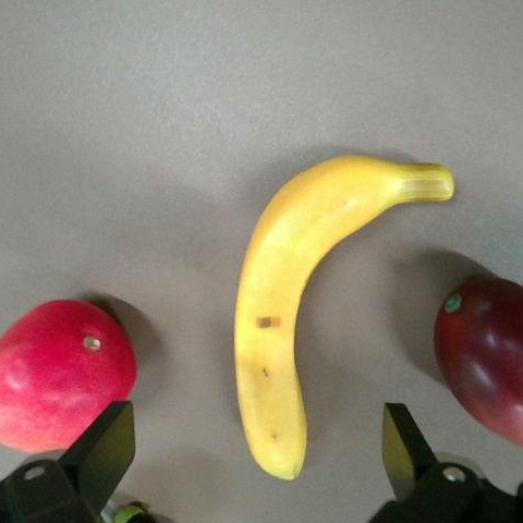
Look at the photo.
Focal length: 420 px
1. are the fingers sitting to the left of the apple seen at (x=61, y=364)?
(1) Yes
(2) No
2
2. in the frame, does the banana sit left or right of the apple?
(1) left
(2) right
2
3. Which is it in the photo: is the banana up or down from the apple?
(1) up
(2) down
1
